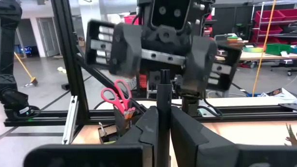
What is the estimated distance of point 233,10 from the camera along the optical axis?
14.342 ft

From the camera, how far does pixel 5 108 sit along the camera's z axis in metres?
0.51

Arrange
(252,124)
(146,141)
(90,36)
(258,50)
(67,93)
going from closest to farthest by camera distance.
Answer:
1. (146,141)
2. (90,36)
3. (252,124)
4. (258,50)
5. (67,93)

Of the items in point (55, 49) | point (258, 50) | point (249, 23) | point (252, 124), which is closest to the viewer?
point (252, 124)

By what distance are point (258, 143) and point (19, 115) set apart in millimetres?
741

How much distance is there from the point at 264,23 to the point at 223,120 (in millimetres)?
4799

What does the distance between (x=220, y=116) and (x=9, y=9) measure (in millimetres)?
736

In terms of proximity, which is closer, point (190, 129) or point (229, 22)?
point (190, 129)

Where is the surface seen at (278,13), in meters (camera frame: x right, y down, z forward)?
(3.425, -1.850, 4.123)

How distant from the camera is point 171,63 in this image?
0.19 meters

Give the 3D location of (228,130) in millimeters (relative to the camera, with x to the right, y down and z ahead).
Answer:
(235, 137, 457)

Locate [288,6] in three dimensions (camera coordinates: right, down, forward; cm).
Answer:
(382.8, -209.5, 427.7)

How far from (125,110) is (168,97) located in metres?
0.32

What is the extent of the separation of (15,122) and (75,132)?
23.2cm

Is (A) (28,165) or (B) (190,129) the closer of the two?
(A) (28,165)

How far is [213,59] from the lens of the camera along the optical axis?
0.563 ft

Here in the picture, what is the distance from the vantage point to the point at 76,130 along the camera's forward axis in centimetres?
48.5

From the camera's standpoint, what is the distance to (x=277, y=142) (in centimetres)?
40.2

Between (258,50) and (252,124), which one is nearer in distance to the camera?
(252,124)

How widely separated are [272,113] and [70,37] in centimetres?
66.4

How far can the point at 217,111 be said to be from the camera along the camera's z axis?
514 millimetres

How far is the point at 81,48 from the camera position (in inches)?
17.76

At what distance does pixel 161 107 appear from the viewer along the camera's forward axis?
3.94 inches
